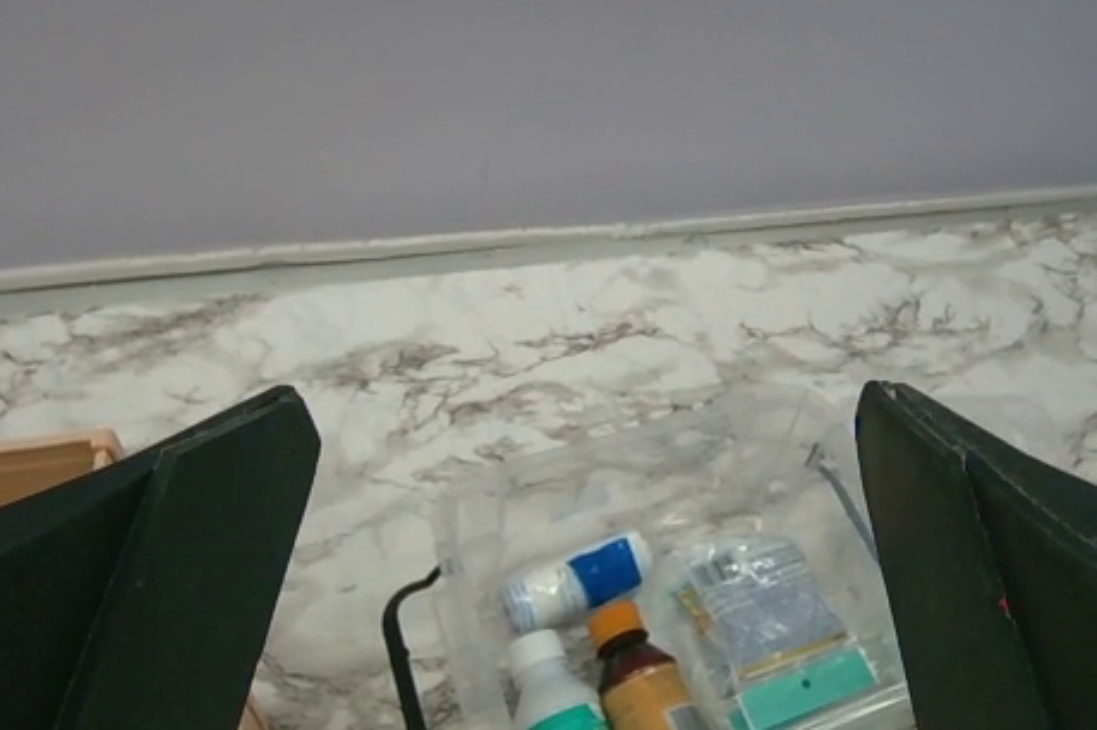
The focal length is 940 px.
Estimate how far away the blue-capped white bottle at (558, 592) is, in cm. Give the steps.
True span ≈ 8.3 cm
Edges: (508, 613), (650, 557)
Apparent span = √((650 - 508)² + (613 - 557)²) = 153 px
Depth = focal length × true span / apparent span = 940 × 8.3 / 153 = 51.0 cm
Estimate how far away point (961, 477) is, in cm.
10.6
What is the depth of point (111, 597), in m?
0.091
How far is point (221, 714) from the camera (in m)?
0.115
